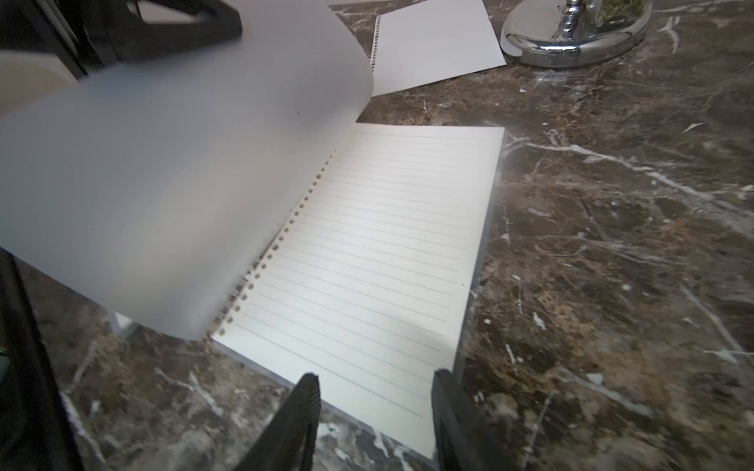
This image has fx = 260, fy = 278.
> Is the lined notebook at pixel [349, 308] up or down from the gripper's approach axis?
It's down.
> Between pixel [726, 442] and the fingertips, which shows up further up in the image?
The fingertips are further up in the image.
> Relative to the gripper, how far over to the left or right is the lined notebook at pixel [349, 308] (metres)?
From here, 0.020 m to the left.
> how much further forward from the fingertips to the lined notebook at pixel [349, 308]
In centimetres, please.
9.0 cm forward.
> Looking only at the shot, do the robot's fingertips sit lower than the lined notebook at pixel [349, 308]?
Yes.
